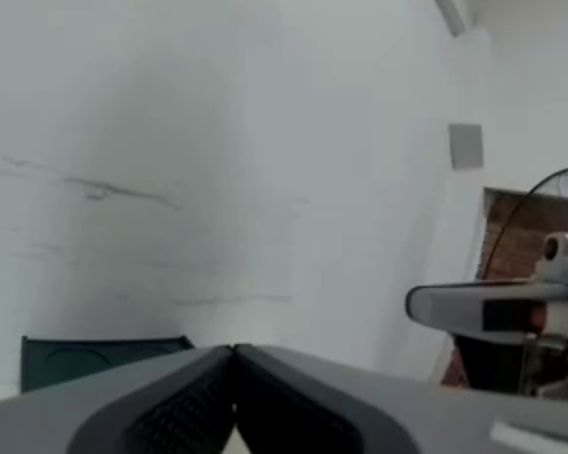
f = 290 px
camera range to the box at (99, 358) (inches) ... 11.8
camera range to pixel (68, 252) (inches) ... 11.0
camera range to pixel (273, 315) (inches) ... 22.3
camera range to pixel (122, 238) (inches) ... 12.9
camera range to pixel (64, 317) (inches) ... 11.3
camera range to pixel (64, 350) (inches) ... 10.9
